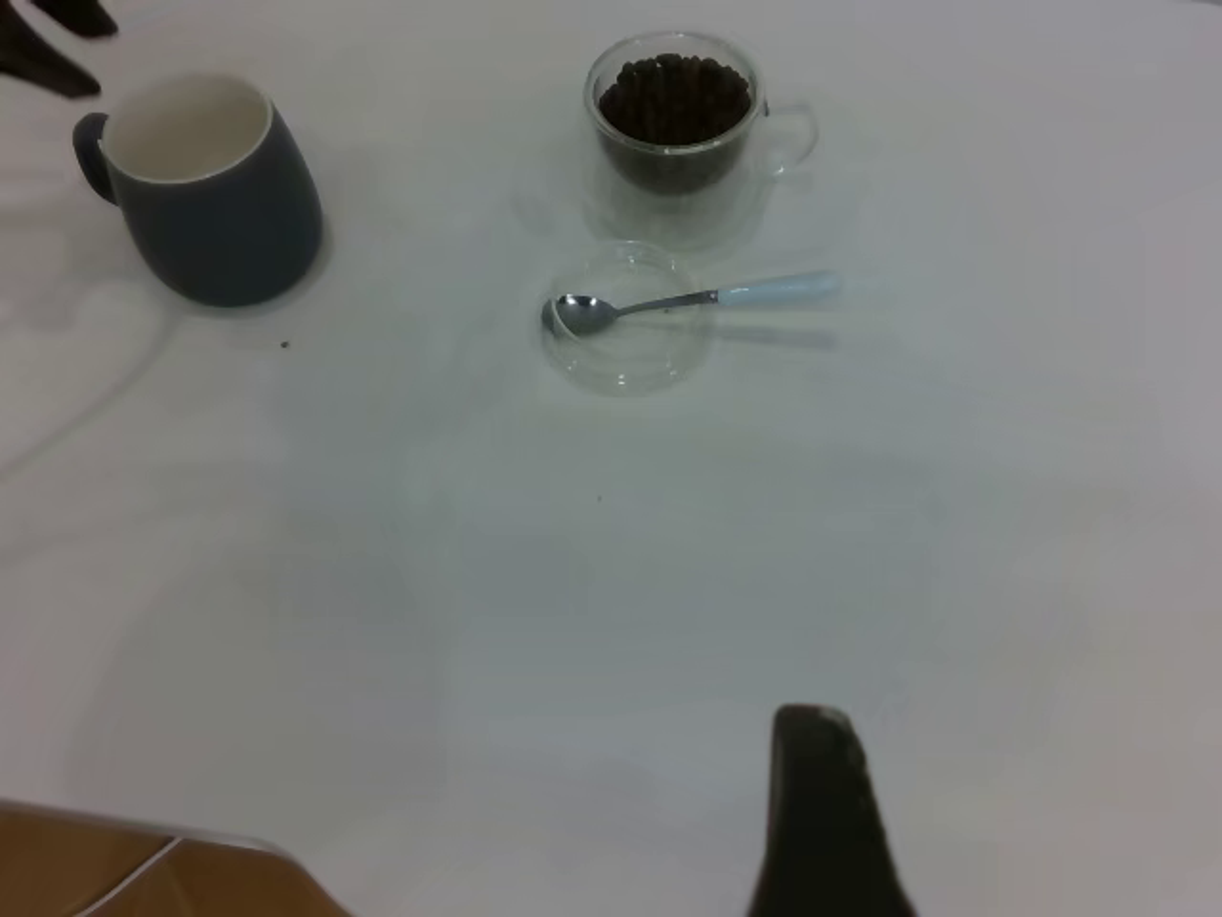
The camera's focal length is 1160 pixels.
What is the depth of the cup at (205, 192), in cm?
55.8
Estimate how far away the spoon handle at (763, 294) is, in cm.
59.9
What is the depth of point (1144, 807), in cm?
45.7
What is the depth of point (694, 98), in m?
0.58
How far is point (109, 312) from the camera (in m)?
0.61
